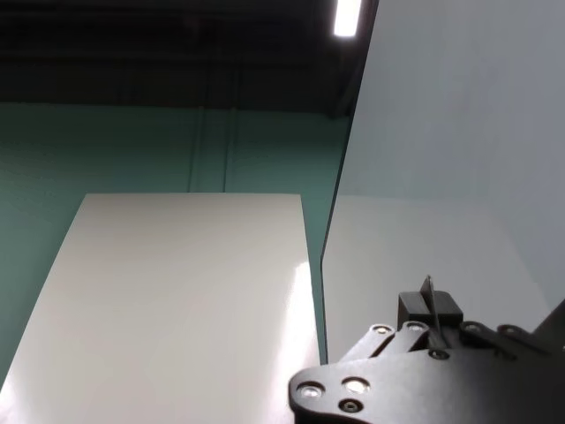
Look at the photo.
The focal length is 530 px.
[INFO] farther from camera (the surface at (213, 98) vs the surface at (91, 407)): the surface at (213, 98)
[INFO] the surface at (204, 214) depth estimate: 1.89 m
[INFO] the surface at (270, 123) depth (from camera): 2.28 m
[INFO] true distance the surface at (76, 78) to the surface at (213, 98): 0.61 m
[INFO] distance from the surface at (377, 209) to the surface at (91, 407): 1.04 m
[INFO] depth reading for the surface at (76, 78): 2.36 m
